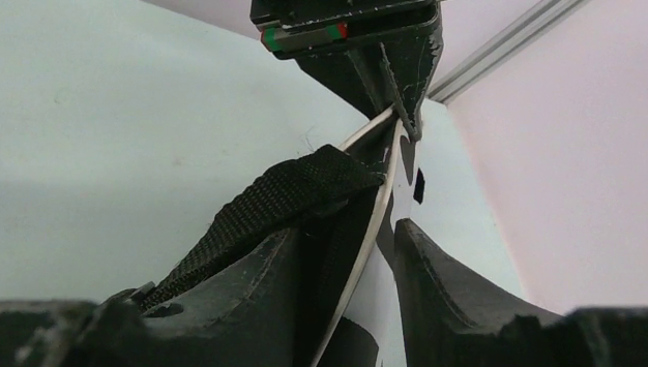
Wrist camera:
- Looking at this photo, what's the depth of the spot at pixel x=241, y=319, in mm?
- About 72 mm.
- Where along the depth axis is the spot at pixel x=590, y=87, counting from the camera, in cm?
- Close to 57.2 cm.
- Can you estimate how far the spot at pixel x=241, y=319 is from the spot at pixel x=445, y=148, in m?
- About 0.617 m apart.
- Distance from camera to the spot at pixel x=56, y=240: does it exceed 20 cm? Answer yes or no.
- yes
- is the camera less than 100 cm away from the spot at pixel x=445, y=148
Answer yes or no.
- yes
